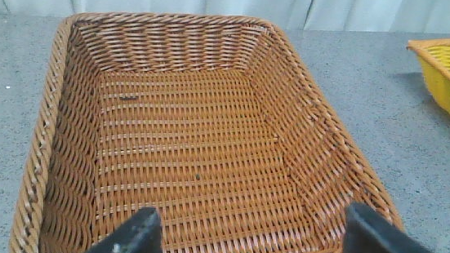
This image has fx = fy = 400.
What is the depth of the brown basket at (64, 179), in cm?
28.6
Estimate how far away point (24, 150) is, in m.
0.36
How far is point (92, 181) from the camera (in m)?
0.33
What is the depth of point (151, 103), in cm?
41.8
